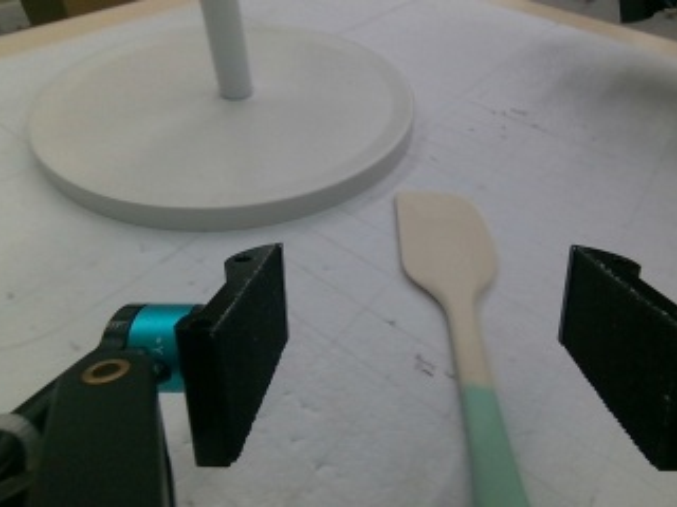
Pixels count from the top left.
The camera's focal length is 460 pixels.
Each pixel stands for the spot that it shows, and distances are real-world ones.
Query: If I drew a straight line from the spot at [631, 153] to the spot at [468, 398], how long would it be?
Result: About 8.0 inches
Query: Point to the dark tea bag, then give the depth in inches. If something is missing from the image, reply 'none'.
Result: none
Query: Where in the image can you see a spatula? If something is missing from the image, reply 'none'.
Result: [455, 317]
